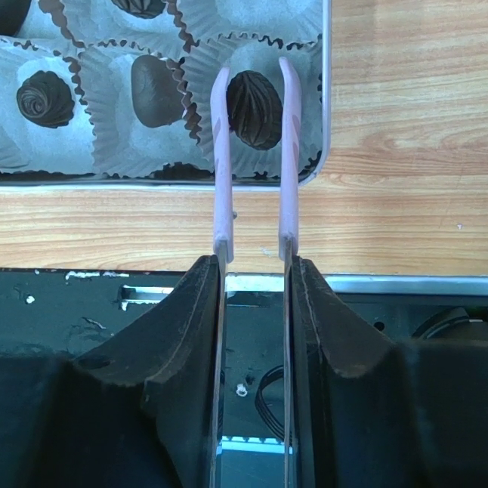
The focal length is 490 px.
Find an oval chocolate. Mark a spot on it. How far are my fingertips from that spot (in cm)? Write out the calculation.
Where the fingertips would meet: at (250, 270), depth ~ 14.9 cm
Oval chocolate: at (254, 109), depth ~ 21.7 cm
Forward = object depth - fingertip depth = 21.7 - 14.9 = 6.8 cm
Right of the fingertips ~ 0.2 cm
Down from the fingertips ~ -6.3 cm
Straight-line distance = sqrt(forward**2 + right**2 + down**2) = sqrt(6.8**2 + 0.2**2 + (-6.3)**2) = 9.3 cm
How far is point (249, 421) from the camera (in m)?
0.313
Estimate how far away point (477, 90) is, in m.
0.235
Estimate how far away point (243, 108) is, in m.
0.218
